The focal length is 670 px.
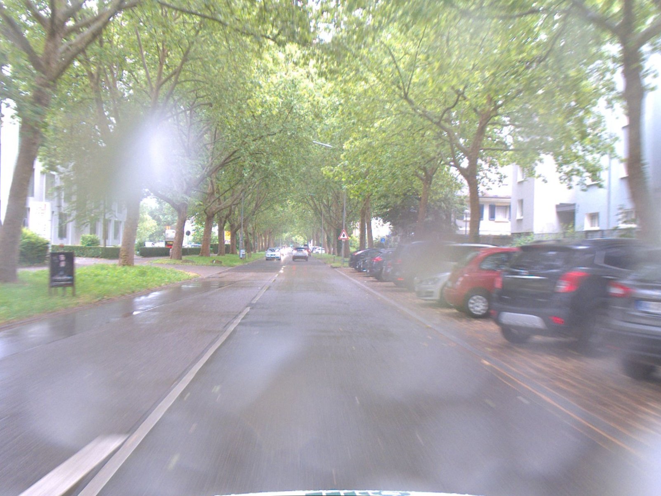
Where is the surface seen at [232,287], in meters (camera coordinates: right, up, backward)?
(-3.99, -1.53, -27.17)

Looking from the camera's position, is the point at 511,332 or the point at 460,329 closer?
the point at 511,332

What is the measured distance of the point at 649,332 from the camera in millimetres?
7082

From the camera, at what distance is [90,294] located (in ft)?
64.3

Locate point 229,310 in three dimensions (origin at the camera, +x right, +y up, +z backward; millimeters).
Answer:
(-2597, -1516, -17026)

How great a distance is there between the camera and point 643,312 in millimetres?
7154

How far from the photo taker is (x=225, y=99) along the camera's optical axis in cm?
3515

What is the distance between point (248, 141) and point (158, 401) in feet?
125

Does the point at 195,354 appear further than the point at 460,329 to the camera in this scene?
No

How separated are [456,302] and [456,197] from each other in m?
48.6

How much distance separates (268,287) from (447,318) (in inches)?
520

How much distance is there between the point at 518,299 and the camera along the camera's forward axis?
10.0 metres

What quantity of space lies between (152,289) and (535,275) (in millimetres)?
17084

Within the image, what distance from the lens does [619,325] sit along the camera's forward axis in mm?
7289

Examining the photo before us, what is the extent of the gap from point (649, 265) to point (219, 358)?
222 inches

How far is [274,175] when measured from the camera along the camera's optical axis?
160 feet

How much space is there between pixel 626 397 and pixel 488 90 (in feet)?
44.8

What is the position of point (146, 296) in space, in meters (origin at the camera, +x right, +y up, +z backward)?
(-6.23, -1.57, -22.55)

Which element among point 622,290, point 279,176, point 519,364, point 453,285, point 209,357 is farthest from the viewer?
point 279,176

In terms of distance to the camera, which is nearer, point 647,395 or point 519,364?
point 647,395

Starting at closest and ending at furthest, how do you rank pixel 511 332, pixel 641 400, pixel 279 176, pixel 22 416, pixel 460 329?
pixel 22 416, pixel 641 400, pixel 511 332, pixel 460 329, pixel 279 176

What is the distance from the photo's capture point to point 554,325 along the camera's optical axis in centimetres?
953

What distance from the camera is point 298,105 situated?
43.1 meters
